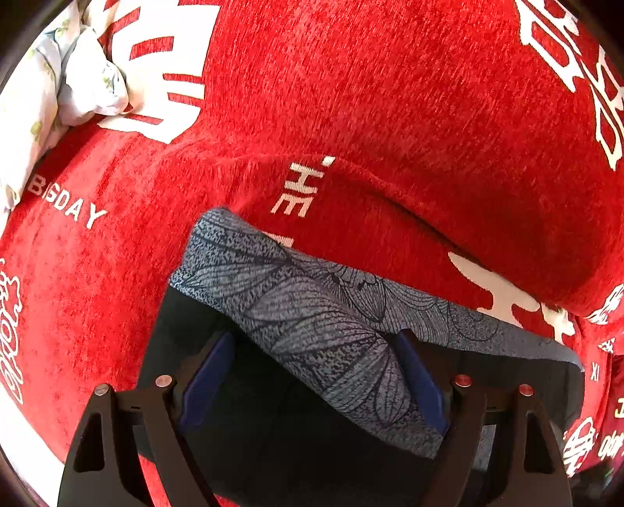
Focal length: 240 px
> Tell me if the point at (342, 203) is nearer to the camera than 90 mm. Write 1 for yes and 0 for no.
0
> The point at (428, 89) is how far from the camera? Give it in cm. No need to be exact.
~12 cm
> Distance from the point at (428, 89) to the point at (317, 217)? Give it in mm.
~139 mm
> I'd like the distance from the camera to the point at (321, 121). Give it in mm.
~183 mm
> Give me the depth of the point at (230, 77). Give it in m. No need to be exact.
~0.17 m
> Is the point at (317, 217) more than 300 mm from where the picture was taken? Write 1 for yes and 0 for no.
0
